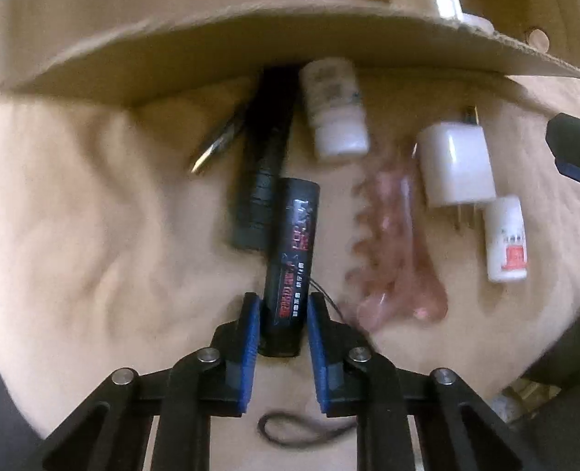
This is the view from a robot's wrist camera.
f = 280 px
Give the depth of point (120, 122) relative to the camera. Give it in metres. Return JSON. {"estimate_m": 0.111}
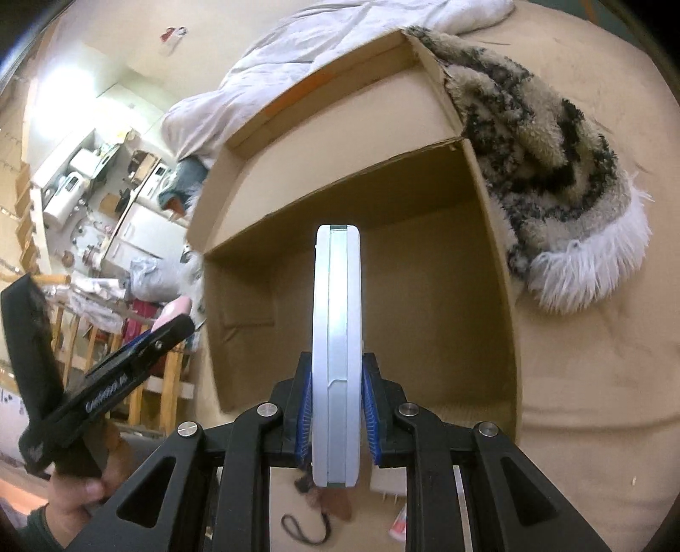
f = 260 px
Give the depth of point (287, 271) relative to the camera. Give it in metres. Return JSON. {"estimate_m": 0.327}
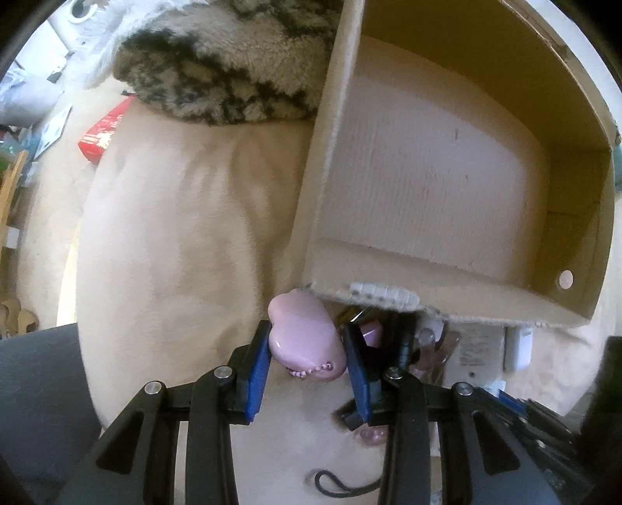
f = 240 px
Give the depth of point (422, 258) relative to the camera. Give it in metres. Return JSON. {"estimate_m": 0.136}
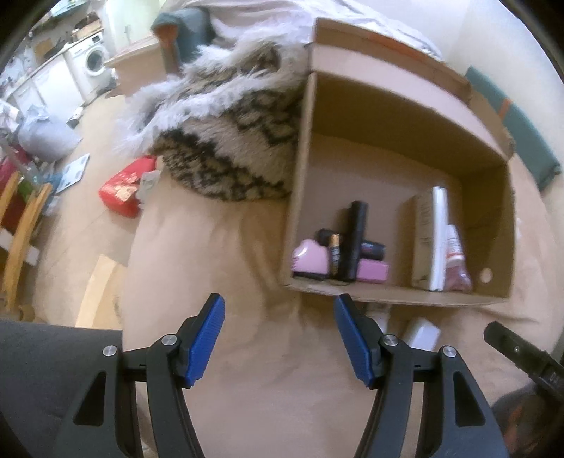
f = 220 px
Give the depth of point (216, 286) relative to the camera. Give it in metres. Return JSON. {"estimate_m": 0.212}
